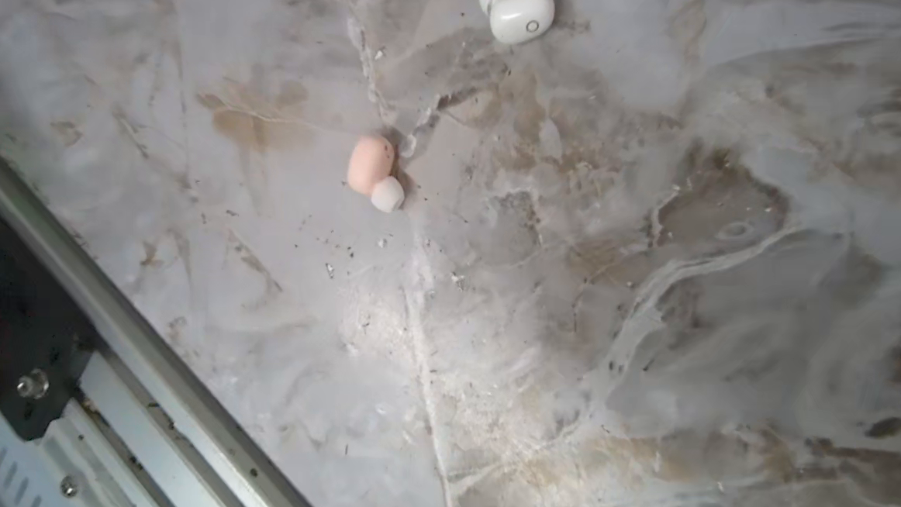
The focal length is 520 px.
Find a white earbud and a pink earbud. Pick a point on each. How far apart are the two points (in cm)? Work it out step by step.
White earbud: pixel (514, 11), depth ≈ 16.9 cm
Pink earbud: pixel (371, 161), depth ≈ 19.0 cm
Gap in the image plane ≈ 6.5 cm
Depth gap = 19.0 - 16.9 = 2.1 cm
Total distance = sqrt(gap in the image plane^2 + depth gap^2) = sqrt(6.5^2 + 2.1^2) = 6.8 cm
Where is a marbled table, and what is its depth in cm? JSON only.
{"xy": [842, 298], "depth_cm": 15.1}
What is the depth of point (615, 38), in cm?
17.1
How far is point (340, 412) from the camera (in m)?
0.211
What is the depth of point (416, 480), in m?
0.200
